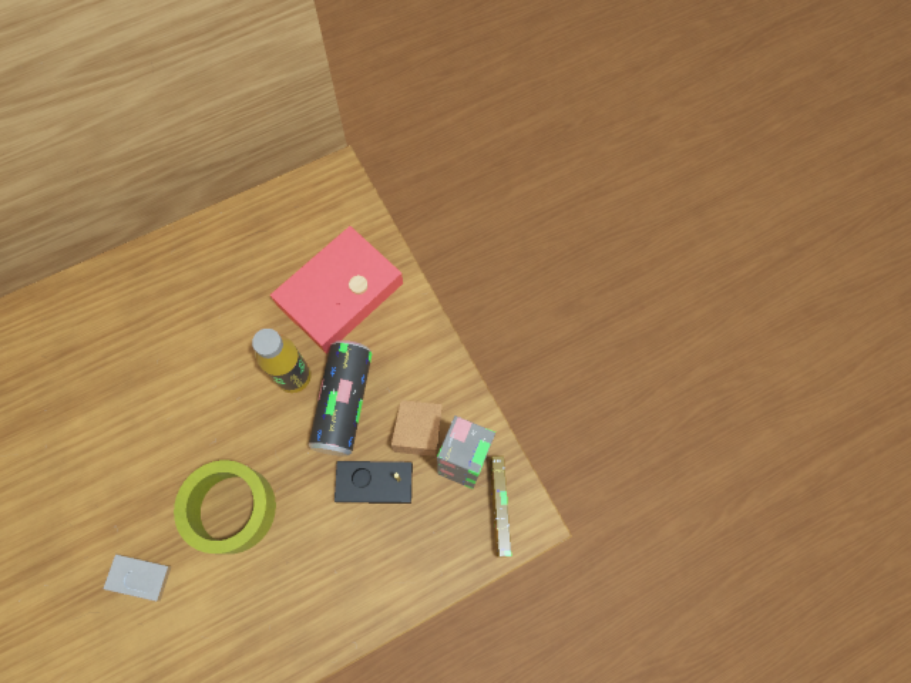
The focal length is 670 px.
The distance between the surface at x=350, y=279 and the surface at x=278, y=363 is 6 inches.
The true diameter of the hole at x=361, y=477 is 1 inch.
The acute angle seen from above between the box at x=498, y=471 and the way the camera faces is 6°.
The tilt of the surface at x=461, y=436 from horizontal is 0°.
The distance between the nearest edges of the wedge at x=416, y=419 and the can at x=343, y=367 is 2 inches.
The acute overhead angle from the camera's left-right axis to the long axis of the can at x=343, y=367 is 81°.
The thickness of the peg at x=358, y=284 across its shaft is 1 inch.
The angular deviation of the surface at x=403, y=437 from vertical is 53°.
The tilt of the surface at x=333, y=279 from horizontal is 0°.
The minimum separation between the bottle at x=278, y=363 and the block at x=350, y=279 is 1 inch.
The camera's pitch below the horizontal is 71°.
